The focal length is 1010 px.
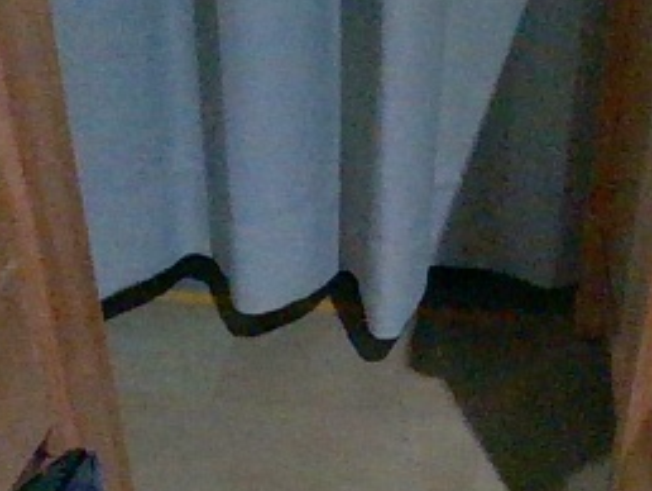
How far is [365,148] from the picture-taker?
2.965ft

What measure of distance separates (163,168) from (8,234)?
47.1 cm

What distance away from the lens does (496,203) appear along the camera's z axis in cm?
96.1

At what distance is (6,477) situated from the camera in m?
0.486

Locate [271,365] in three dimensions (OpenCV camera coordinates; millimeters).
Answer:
(-50, 114, 961)

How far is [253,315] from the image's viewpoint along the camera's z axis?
1.036 meters

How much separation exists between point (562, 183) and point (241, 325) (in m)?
0.347

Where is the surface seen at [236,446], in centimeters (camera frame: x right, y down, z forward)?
(-7.5, 17.2, 86.6)

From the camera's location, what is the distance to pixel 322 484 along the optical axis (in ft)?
2.694

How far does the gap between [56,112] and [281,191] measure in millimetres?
401

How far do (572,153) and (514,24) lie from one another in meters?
0.134

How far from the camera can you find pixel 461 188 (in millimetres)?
957

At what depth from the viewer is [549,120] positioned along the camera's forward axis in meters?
0.901

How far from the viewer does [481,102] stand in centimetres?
90.3

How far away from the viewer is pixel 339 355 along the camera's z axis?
0.971 metres

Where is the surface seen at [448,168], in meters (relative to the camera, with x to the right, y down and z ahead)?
(0.116, -0.072, 0.944)

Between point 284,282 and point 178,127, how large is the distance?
0.566 ft

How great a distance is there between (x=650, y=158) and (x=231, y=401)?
0.475 metres
